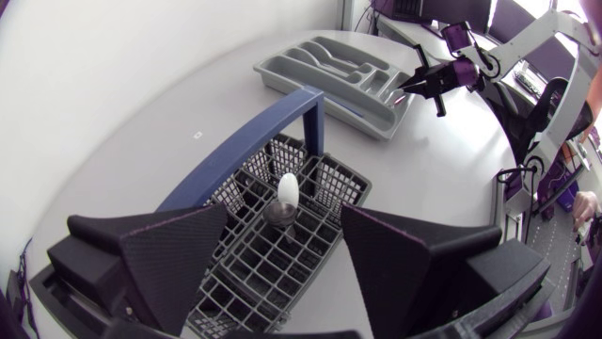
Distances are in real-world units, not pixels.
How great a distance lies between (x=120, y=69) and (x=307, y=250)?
2.019 ft

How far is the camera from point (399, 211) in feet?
1.01

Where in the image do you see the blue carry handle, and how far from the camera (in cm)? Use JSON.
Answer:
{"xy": [249, 141], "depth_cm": 11.7}

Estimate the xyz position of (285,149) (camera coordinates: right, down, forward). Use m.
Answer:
(-0.008, -0.005, 0.240)

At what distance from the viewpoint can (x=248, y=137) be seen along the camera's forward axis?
119 mm

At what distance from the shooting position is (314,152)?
0.23 metres

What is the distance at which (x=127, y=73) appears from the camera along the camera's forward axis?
42.9cm

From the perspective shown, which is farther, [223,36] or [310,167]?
[223,36]

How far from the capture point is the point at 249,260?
16.9 centimetres

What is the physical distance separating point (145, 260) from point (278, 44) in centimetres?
78.5

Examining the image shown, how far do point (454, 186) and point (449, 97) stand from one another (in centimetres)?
33.6

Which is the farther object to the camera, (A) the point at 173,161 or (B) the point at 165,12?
(B) the point at 165,12

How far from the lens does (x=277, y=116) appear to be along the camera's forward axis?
13.3 centimetres

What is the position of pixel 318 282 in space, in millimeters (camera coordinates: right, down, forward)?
(35, 175, 250)

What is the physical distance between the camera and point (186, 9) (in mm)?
474

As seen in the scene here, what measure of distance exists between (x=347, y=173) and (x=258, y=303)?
155mm

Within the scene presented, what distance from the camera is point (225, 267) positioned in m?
0.16
